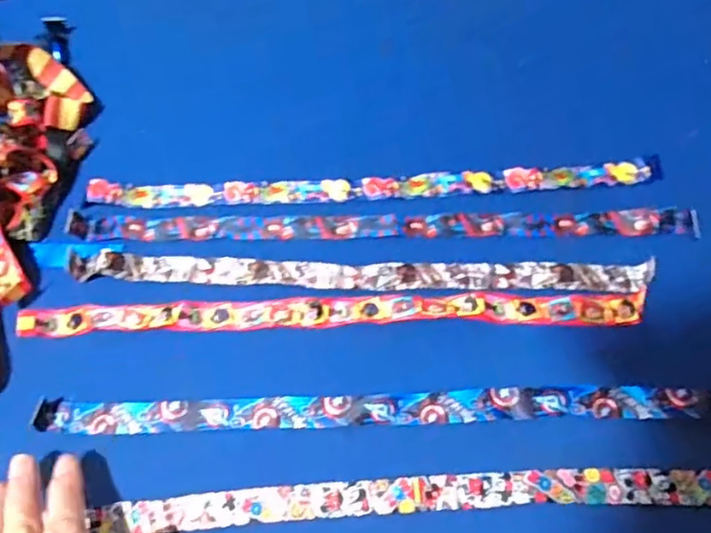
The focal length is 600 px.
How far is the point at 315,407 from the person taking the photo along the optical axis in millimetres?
393

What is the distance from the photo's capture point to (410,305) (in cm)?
42.3

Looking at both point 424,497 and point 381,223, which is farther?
point 381,223

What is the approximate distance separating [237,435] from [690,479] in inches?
10.88

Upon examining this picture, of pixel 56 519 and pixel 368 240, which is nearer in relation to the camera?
pixel 56 519

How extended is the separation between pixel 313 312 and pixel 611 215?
0.229m

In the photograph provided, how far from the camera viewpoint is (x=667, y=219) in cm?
44.9

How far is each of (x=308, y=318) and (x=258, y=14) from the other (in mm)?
429

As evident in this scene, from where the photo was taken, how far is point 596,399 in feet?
1.300

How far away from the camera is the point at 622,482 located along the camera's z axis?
0.373m

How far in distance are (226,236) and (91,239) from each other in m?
0.106

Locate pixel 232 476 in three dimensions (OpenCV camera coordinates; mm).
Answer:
(-78, 132, 375)

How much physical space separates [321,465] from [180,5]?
52.9cm

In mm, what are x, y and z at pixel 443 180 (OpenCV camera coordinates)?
(67, -66, 469)

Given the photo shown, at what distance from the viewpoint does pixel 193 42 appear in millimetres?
674

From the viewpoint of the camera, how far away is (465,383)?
1.384ft

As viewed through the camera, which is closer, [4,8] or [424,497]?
[424,497]

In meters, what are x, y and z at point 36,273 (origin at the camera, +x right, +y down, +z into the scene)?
(-0.240, 0.005, 0.438)

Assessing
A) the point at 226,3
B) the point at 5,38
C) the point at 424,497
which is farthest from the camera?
the point at 226,3

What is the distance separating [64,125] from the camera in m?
0.485

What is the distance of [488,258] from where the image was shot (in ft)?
1.465

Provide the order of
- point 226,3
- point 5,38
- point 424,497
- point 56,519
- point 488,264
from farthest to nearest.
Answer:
point 226,3
point 5,38
point 488,264
point 424,497
point 56,519

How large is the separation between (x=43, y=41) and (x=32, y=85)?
6.2cm
